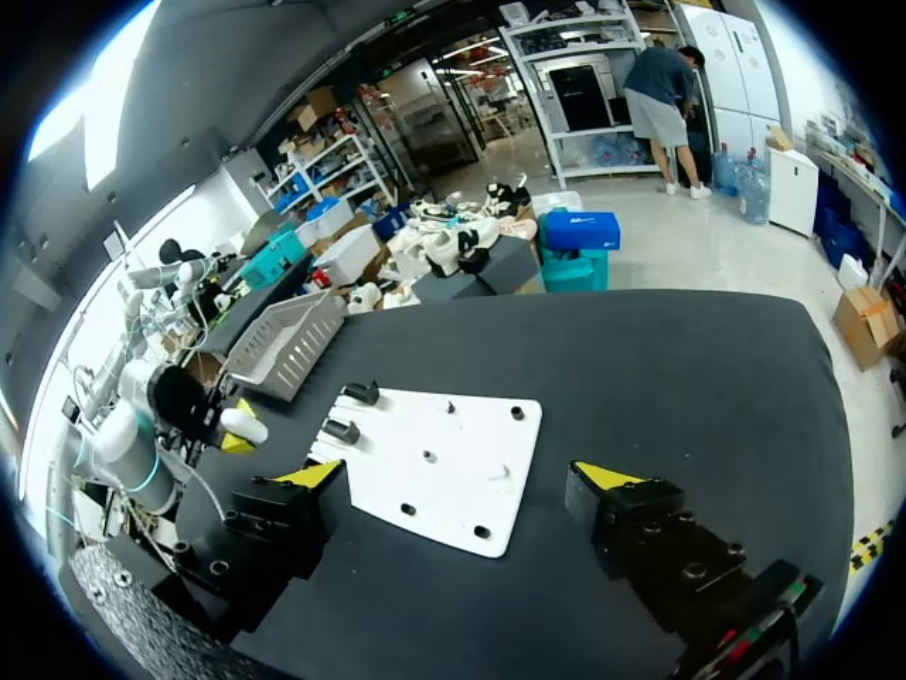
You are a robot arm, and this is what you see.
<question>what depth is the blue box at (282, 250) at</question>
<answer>Looks like 52.3 in.</answer>
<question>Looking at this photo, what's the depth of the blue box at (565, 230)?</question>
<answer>44.9 in, roughly.</answer>
